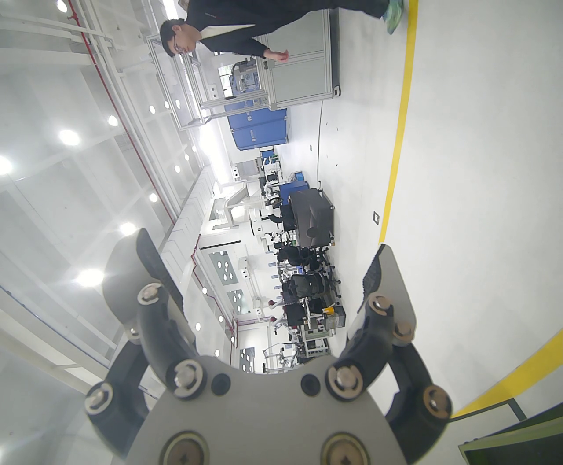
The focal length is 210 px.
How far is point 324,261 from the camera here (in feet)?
14.569

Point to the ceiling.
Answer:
(44, 88)

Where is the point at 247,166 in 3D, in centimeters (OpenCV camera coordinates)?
(-75.9, -236.6, 706.6)

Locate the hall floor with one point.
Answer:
(475,132)

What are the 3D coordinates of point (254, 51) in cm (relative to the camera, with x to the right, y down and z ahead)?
(-11.3, -131.3, 143.1)

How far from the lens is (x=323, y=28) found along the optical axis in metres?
1.825

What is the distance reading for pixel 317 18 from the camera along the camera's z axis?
179.1 cm

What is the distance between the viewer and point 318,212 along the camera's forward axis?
337.6cm

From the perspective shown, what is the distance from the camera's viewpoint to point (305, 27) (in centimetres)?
182.6

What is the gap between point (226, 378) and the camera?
67mm

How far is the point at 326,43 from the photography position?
1890mm

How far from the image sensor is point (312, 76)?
208.2cm
